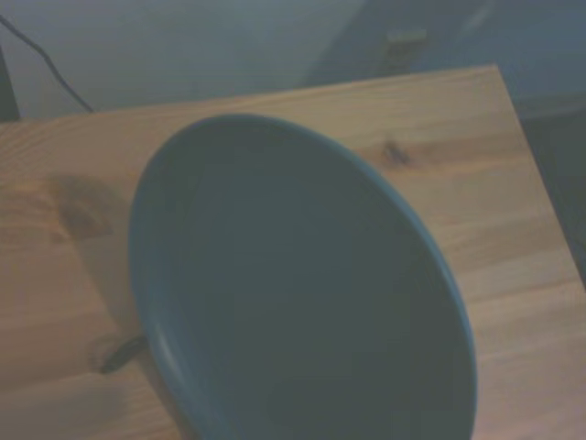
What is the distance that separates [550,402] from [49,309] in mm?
332

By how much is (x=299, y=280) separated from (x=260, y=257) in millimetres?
25

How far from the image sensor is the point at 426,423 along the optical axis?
245mm

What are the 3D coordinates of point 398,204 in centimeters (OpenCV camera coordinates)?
(3.7, -0.6, 19.2)

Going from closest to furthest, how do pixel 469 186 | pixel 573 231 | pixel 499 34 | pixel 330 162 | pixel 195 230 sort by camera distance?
1. pixel 330 162
2. pixel 195 230
3. pixel 469 186
4. pixel 499 34
5. pixel 573 231

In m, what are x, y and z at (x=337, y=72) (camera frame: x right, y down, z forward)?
(0.078, -0.255, 0.958)

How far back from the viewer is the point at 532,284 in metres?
0.42

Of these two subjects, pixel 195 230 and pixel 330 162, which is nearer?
pixel 330 162

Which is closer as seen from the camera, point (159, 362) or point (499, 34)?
point (159, 362)

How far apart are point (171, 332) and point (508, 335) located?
0.23 metres

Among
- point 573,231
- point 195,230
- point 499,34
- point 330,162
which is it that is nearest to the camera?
point 330,162

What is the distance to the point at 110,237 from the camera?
357 millimetres

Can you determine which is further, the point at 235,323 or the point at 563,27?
the point at 563,27

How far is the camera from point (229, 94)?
941 mm

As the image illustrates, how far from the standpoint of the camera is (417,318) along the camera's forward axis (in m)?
0.24

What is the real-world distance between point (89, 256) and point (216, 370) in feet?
0.35

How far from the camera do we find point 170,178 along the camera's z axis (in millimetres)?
285

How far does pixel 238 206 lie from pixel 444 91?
9.92 inches

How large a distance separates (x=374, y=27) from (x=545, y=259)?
547 millimetres

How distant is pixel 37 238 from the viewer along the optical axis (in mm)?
347

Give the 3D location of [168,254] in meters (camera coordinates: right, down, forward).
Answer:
(-0.069, 0.018, 0.317)

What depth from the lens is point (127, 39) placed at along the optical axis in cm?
75.0

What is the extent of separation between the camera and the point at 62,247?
1.145ft
